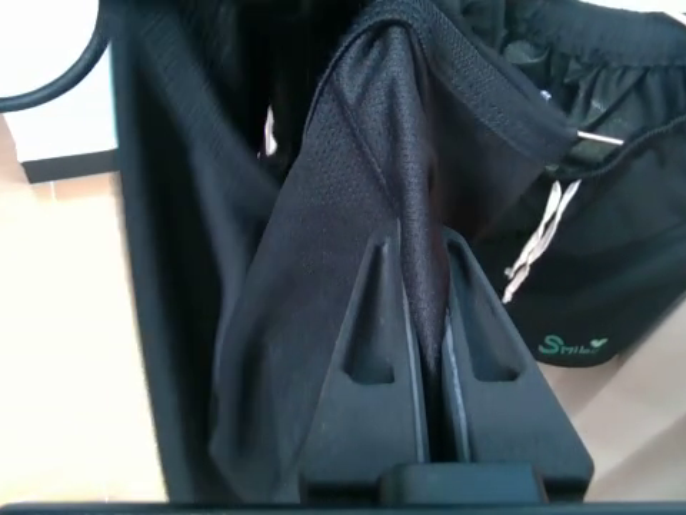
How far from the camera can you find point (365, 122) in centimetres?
11.9

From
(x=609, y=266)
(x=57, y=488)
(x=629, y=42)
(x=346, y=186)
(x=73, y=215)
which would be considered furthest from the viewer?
(x=73, y=215)

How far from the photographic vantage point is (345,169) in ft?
0.409

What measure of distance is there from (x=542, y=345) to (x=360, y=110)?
0.584 m

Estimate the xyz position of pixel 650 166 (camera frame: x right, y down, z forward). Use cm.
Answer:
(29.1, -8.6, 40.6)

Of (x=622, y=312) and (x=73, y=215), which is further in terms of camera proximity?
(x=73, y=215)

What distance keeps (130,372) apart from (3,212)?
0.674 meters

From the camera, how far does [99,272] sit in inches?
49.84

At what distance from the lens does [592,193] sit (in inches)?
16.75

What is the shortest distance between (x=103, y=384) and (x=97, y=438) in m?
0.125

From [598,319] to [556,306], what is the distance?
0.190 ft

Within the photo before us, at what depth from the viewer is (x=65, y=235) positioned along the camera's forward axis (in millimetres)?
1333

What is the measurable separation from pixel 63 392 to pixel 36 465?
153mm

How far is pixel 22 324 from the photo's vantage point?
112.9 cm

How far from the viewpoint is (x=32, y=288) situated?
120.2 centimetres

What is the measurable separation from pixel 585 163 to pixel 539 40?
0.388ft

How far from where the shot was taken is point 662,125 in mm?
384

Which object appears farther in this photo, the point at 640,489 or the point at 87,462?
the point at 87,462

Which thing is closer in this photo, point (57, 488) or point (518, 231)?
point (518, 231)

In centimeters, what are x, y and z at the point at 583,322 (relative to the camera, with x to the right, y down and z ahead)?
(31.2, 8.4, 56.5)

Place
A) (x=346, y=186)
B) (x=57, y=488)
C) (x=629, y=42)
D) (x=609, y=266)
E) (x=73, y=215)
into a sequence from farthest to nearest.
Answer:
(x=73, y=215), (x=57, y=488), (x=609, y=266), (x=629, y=42), (x=346, y=186)

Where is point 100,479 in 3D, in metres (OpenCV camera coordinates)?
(-0.463, 0.429, 0.919)

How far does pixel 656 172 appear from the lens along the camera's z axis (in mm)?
410
